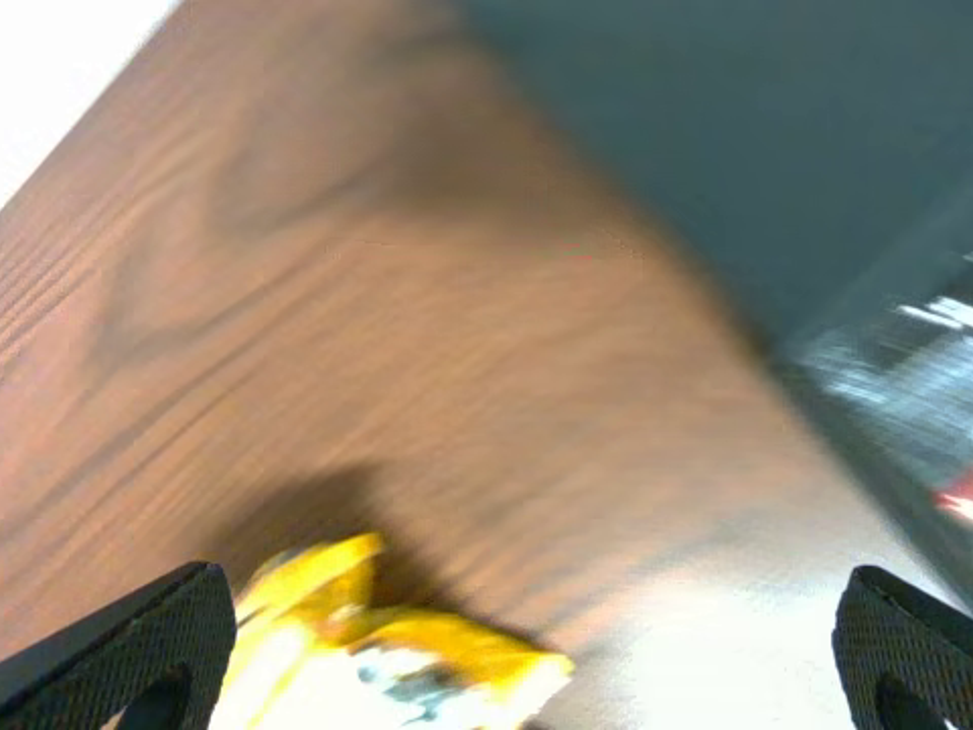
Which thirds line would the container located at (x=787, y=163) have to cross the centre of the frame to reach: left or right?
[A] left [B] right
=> A
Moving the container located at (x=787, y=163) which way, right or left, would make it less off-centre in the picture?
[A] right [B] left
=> B
